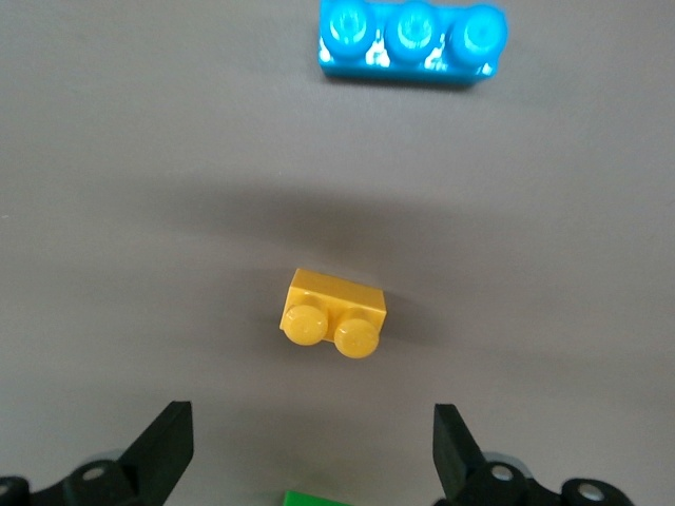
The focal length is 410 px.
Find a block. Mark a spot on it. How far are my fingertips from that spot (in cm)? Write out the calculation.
Where the fingertips would meet: at (315, 412), depth ≈ 16.4 cm
Block: at (341, 311), depth ≈ 25.7 cm
Ahead = object depth − fingertip depth = 25.7 − 16.4 = 9.3 cm
Right of the fingertips ≈ 1.1 cm
Down from the fingertips ≈ -2.8 cm
Straight-line distance = √(ahead² + right² + down²) = √(9.3² + 1.1² + (-2.8)²) = 9.8 cm
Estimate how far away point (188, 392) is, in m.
0.316
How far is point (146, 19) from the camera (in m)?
0.239
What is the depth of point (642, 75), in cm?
24.3
